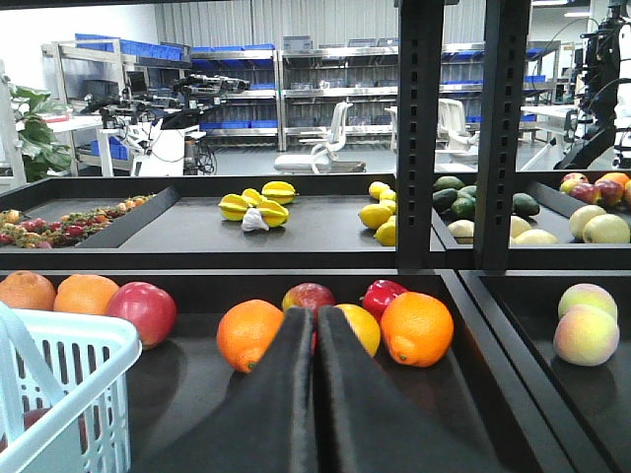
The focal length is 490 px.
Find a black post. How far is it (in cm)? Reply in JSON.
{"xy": [494, 199], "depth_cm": 75.4}
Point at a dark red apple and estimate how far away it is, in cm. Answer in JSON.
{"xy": [586, 192], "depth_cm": 129.2}
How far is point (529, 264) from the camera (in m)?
0.859
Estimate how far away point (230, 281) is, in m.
0.787
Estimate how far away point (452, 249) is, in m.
0.863
